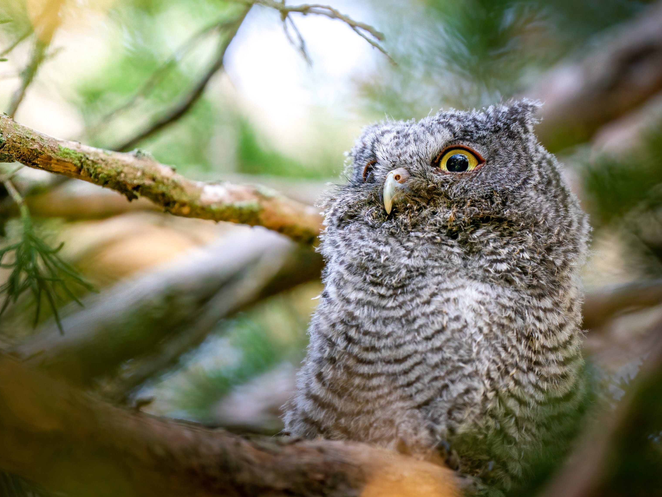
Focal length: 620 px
How far should the jaws open to grab the owlet?
Answer: 111 millimeters
Find the depth of the owlet.
Answer: 260 millimeters
